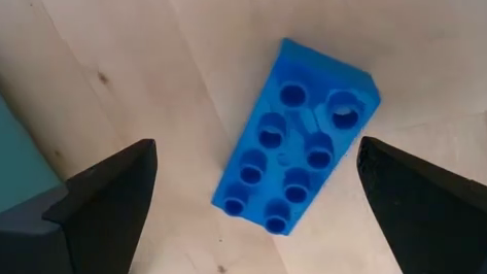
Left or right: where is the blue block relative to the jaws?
Right
